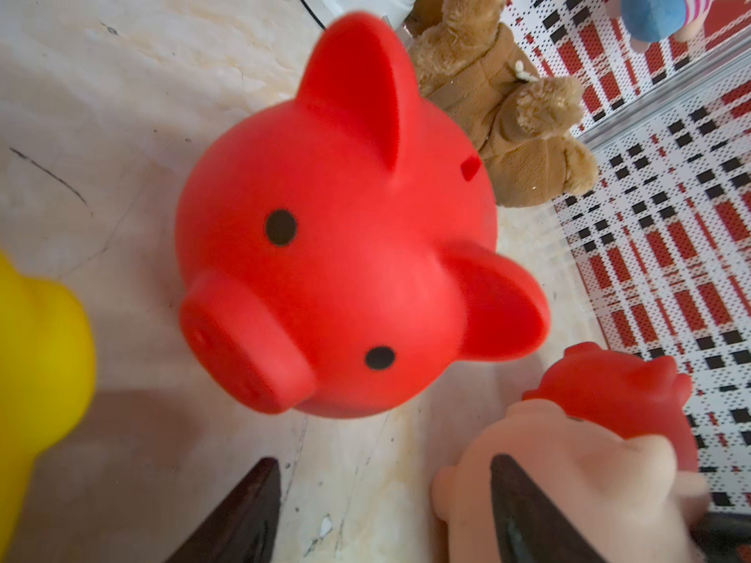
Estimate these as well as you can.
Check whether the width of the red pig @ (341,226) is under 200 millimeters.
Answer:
yes
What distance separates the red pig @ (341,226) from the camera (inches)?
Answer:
2.9
